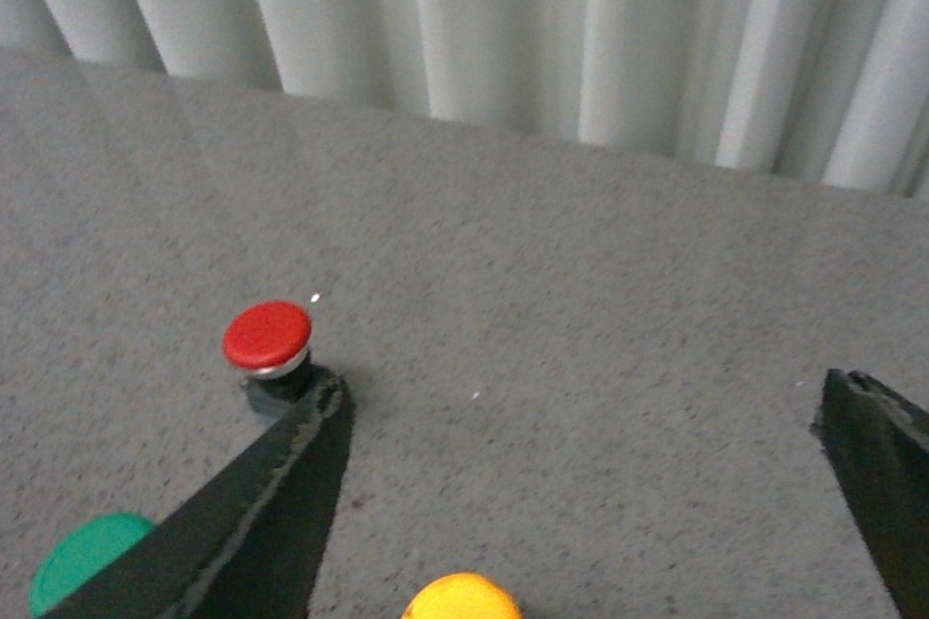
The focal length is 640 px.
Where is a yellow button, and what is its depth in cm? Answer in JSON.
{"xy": [461, 600], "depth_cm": 19.6}
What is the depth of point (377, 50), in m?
0.610
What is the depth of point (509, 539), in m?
0.287
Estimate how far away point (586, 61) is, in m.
0.505
